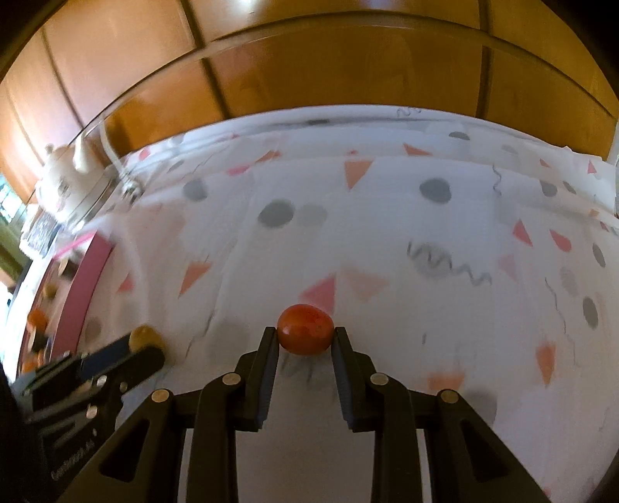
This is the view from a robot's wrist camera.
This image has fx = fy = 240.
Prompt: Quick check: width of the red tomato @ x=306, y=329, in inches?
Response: 1 inch.

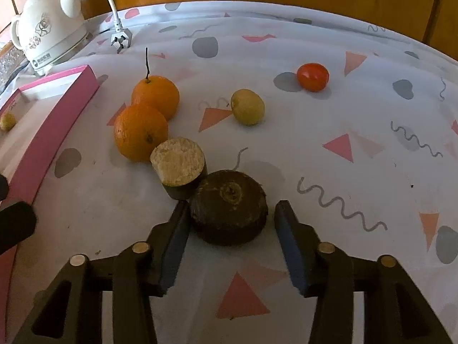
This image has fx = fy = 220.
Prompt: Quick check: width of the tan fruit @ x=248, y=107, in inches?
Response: 1 inch.

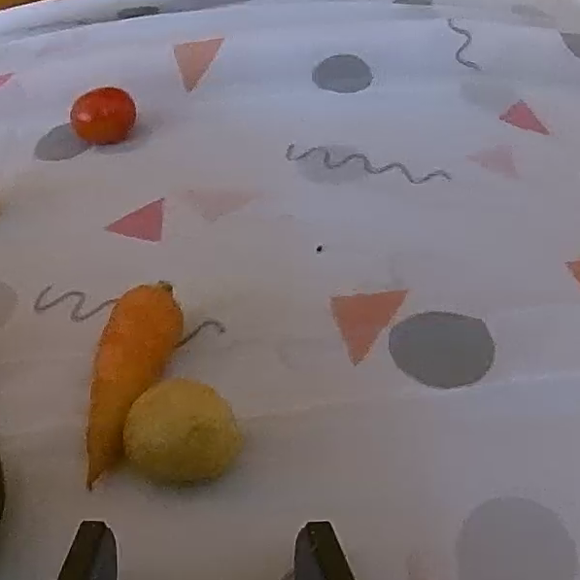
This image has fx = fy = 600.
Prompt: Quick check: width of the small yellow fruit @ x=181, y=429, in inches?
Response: 1 inch.

